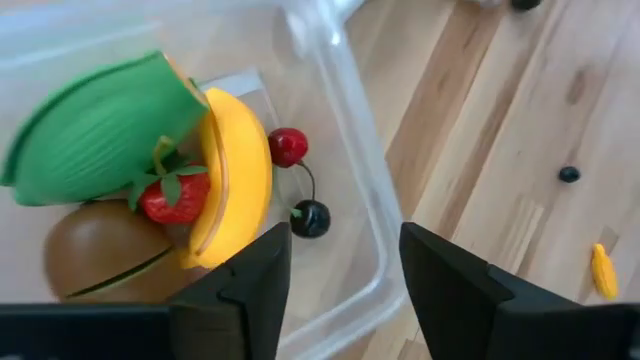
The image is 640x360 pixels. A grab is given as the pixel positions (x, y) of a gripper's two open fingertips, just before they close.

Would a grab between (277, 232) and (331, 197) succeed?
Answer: Yes

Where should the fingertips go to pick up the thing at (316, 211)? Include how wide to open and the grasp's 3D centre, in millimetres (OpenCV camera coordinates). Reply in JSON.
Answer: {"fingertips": [[285, 244], [324, 186]], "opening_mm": 46, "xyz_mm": [-11, 21, 212]}

